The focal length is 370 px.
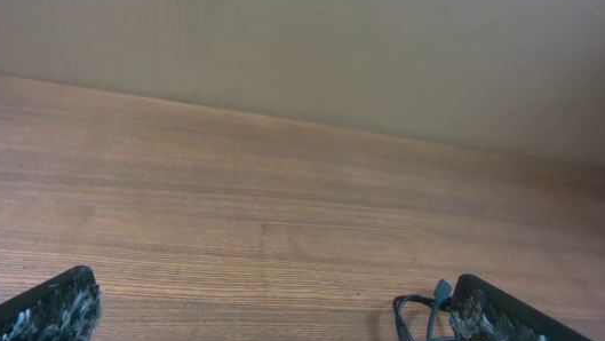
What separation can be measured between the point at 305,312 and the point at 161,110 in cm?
37.9

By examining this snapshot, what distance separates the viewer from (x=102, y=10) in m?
0.502

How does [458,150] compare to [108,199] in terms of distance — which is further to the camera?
[458,150]

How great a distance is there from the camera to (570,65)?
69.2 cm

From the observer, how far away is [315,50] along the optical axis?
593 millimetres

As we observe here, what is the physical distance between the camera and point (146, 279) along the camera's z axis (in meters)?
0.291

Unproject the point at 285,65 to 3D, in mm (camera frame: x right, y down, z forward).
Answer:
(-29, -170, 597)

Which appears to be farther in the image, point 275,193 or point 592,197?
point 592,197

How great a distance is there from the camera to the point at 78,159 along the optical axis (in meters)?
0.394

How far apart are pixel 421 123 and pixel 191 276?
0.535 m

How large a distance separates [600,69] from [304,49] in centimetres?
56.1

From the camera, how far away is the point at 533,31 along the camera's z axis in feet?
2.106

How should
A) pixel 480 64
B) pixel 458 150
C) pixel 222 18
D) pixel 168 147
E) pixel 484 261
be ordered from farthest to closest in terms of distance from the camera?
pixel 458 150, pixel 480 64, pixel 222 18, pixel 168 147, pixel 484 261

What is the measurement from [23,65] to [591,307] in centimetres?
79.2

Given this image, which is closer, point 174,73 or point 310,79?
point 174,73

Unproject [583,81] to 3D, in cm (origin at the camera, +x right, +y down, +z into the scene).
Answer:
(52.6, -16.7, 71.6)

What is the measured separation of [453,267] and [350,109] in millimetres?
336

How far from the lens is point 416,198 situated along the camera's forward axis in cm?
51.8

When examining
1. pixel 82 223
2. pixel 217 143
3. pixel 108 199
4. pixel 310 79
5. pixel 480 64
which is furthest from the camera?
pixel 480 64

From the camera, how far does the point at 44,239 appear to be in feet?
0.967

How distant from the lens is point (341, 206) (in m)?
0.454

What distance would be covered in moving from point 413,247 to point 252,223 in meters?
0.182

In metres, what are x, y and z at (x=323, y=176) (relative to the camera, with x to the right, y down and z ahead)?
(0.026, 0.008, 0.501)
